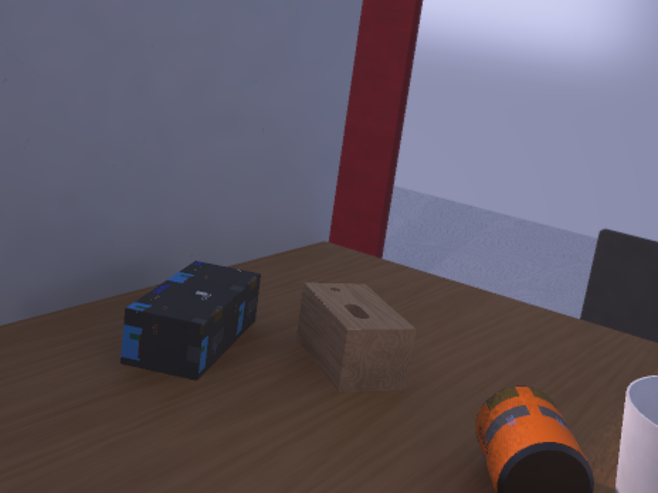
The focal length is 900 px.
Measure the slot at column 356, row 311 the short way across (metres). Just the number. 0.017
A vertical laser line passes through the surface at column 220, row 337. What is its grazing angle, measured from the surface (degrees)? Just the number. 0
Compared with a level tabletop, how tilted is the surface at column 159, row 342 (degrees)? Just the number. 90
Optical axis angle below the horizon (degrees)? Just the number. 15
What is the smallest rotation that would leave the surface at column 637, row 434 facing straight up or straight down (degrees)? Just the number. 84
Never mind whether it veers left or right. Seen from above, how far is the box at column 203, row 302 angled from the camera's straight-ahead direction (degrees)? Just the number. 11
